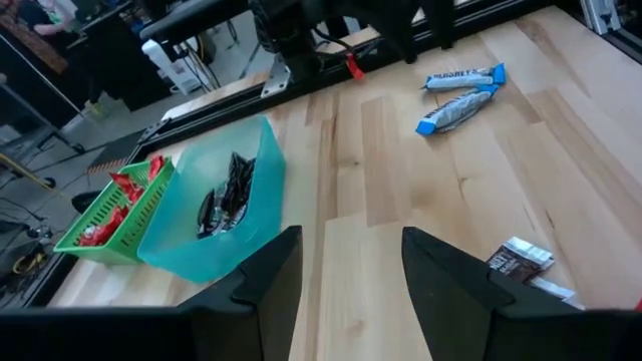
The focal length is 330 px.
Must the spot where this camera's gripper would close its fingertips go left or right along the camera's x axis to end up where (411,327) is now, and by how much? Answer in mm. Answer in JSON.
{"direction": "right", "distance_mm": 51}

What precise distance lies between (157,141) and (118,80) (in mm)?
3796

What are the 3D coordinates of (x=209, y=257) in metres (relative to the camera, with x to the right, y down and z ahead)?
(-0.107, 0.069, 0.303)

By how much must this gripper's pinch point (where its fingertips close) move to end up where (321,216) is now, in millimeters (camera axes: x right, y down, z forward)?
(-13, 15, 229)

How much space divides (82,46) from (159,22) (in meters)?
3.49

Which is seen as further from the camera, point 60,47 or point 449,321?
point 60,47

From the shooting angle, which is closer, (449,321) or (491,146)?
(449,321)

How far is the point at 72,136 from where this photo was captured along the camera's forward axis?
4.10m

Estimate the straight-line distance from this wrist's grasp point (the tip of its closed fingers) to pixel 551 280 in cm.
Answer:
17.7

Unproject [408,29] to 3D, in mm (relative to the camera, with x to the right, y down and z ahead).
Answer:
(74, -135, 283)

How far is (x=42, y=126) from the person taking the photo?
3543 mm

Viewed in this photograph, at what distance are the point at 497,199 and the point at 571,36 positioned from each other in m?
0.25

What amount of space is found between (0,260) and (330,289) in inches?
137.78

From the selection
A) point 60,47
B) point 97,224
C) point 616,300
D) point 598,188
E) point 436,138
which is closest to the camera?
point 616,300

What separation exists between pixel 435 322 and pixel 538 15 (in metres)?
0.50

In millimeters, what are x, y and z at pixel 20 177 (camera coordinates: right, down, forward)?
(-3188, -57, 3379)

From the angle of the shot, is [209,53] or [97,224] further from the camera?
[209,53]

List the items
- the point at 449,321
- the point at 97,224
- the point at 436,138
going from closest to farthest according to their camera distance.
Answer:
the point at 449,321 < the point at 436,138 < the point at 97,224

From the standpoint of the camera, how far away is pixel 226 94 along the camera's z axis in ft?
2.25

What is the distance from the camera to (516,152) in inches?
11.49

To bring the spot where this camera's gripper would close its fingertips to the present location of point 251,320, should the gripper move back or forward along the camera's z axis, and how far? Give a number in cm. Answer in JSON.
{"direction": "back", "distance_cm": 5.6}

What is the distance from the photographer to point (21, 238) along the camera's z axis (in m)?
2.73

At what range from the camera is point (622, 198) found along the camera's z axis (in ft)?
0.75

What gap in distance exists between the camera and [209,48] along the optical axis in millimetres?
4270

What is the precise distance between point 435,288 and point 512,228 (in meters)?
0.20

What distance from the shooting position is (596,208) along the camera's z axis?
23.0 cm

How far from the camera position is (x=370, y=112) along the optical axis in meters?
0.43
